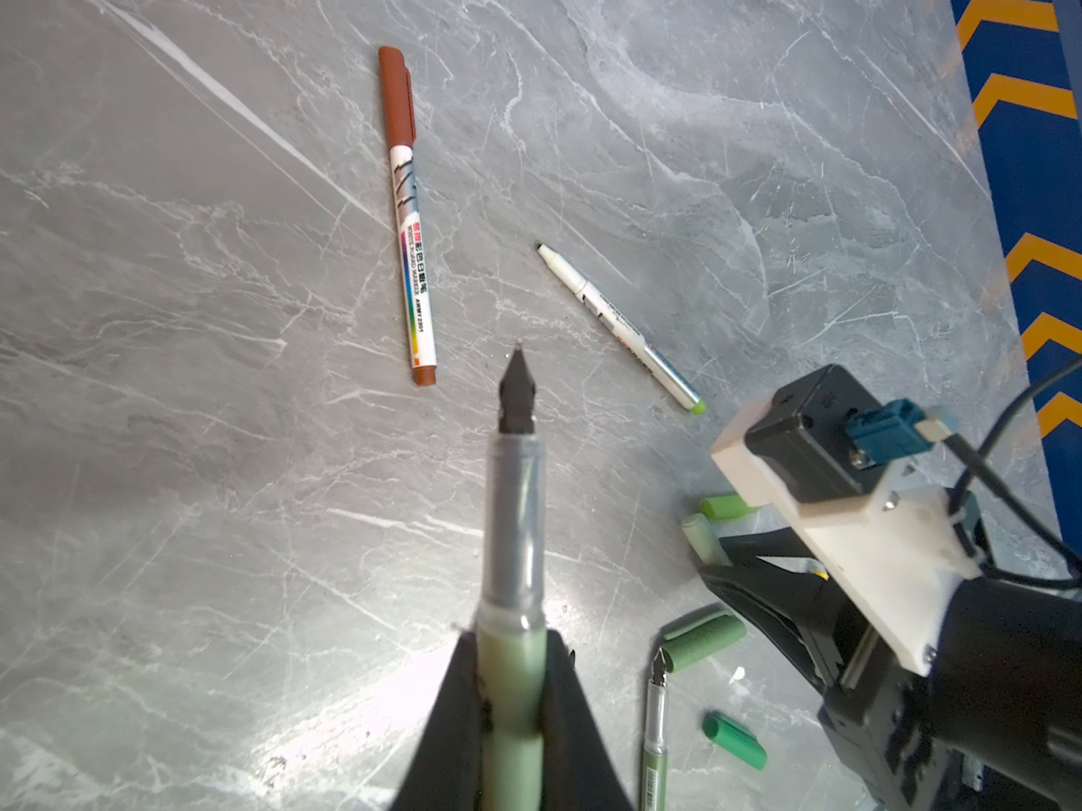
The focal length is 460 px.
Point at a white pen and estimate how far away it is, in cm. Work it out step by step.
Pixel: (559, 265)
Edges: (539, 244), (703, 412)
Size in the image = √((703 − 539)² + (412 − 244)²) = 235 px
Physical size ≈ 13.1 cm
Distance = focal length × physical size / size in the image = 460 × 13.1 / 235 = 25.6 cm
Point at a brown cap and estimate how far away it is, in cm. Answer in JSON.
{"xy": [397, 86], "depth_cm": 20.2}
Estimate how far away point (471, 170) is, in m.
0.225
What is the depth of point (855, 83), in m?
0.375
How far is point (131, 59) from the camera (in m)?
0.171
